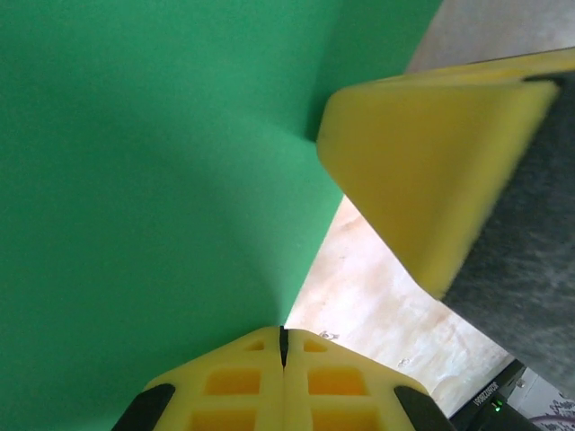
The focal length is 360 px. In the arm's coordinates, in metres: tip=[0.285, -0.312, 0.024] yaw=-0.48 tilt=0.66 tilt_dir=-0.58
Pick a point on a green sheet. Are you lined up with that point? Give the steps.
Green sheet: pixel (168, 197)
Going straight down, the gripper lands at: (266, 328)
Gap right in the picture: about -0.021 m
Gap up in the picture: about 0.048 m
Picture right, in the arm's axes = (cos(yaw), sin(yaw)) = (cos(-0.48), sin(-0.48)) = (0.887, -0.462)
Picture up, in the arm's axes = (-sin(yaw), cos(yaw)) = (0.462, 0.887)
Move = gap right * picture right + gap up * picture up = -0.021 * (0.887, -0.462) + 0.048 * (0.462, 0.887) = (0.004, 0.052) m
New position = tip + move = (0.285, -0.312) + (0.004, 0.052) = (0.289, -0.260) m
Length of the move = sqrt(0.004^2 + 0.052^2) = 0.052 m
Lined up (within 0.02 m)? 0.052 >= 0.02, so no
